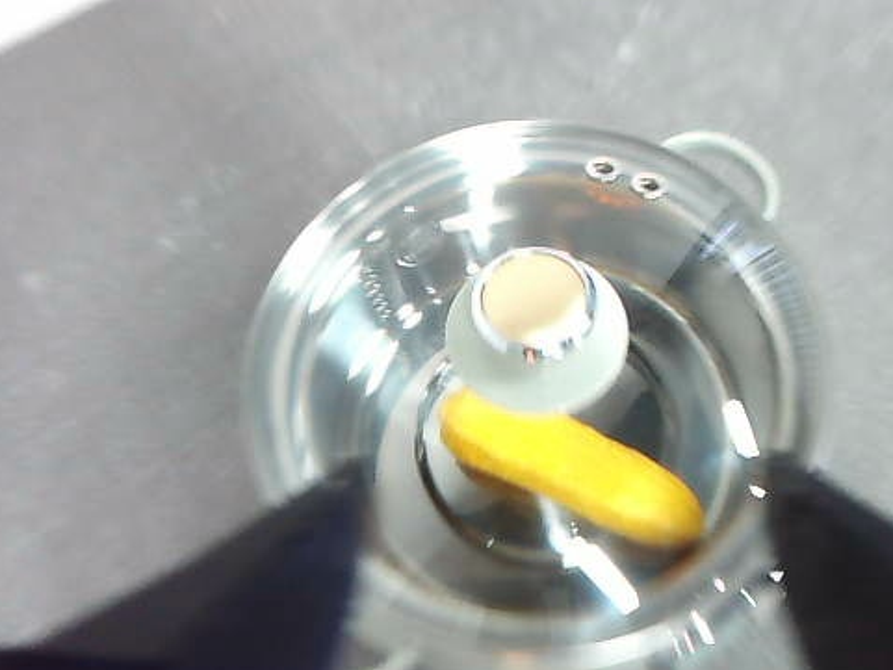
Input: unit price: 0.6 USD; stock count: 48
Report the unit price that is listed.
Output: 0.6 USD
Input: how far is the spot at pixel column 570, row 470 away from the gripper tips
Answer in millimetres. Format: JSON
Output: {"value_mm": 258}
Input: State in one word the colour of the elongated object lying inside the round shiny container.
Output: Yellow
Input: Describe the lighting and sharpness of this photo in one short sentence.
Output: The photo is brightly lit with strong glare and reflections, and it looks somewhat blurry.
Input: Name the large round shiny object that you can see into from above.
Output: a metal pot or bowl
